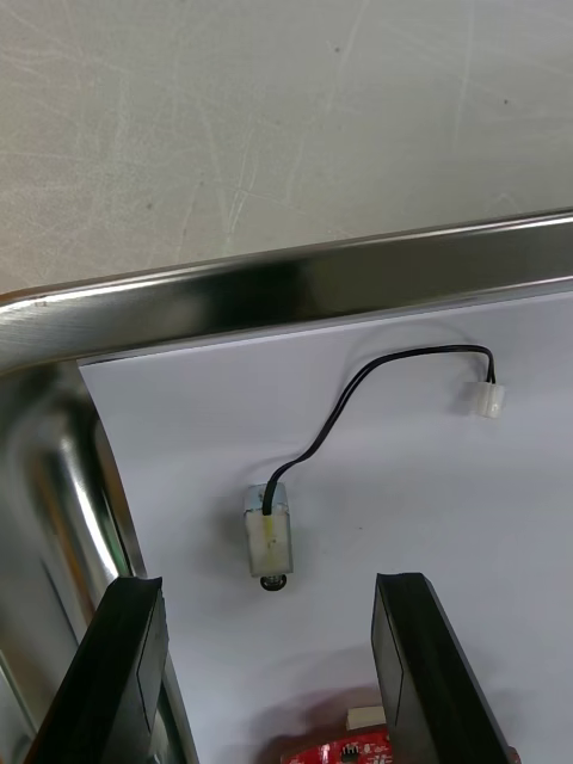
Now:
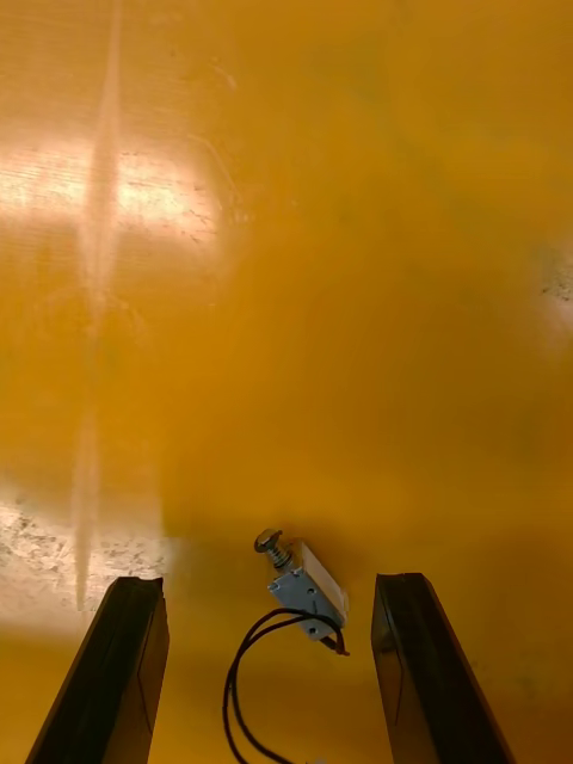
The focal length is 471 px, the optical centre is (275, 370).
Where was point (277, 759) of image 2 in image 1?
out of view
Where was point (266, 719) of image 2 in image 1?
out of view
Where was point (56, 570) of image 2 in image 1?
out of view
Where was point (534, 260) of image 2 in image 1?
out of view
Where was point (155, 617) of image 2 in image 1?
on the gripper
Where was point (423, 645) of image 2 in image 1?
on the gripper
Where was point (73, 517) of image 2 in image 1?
out of view
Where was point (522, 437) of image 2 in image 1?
out of view
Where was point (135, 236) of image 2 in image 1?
out of view
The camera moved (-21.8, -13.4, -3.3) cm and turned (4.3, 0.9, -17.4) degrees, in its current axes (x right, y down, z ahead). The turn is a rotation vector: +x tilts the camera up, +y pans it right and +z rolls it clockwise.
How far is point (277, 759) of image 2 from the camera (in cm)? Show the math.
Match in image 1: out of view, so can't triangulate
Depth: about 13.7 cm
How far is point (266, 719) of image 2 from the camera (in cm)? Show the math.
Match in image 1: out of view, so can't triangulate
Depth: about 13.3 cm
